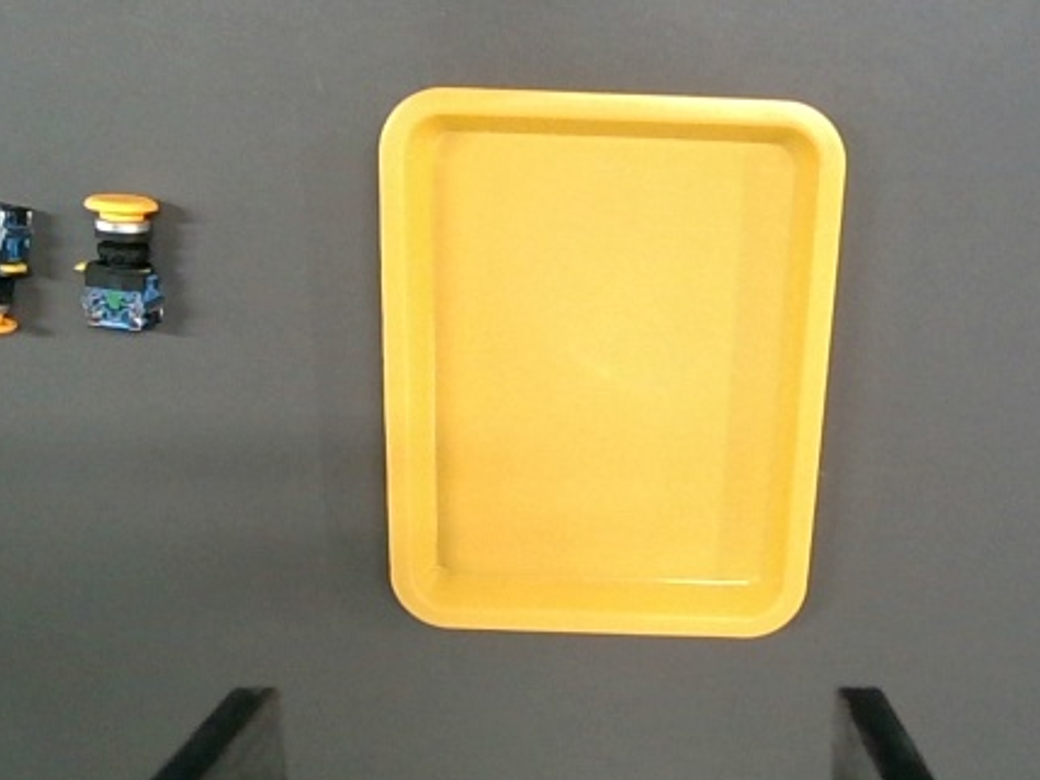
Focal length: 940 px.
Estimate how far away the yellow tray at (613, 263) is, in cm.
58.4
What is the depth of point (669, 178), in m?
0.564
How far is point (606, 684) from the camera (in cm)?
64.9
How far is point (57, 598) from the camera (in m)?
0.639
